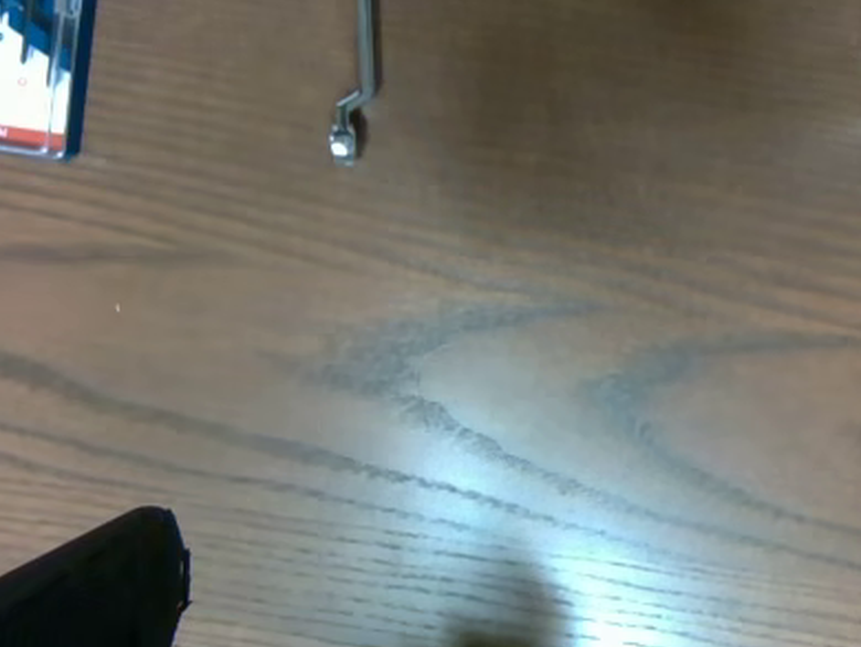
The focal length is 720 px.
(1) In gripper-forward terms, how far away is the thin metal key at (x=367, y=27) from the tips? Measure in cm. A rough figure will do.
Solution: 21 cm in the pointing direction.
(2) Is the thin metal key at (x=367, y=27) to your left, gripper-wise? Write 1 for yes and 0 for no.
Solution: 1
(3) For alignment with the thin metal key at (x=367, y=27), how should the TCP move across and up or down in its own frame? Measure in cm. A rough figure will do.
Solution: Move 6 cm to the left and 5 cm up.
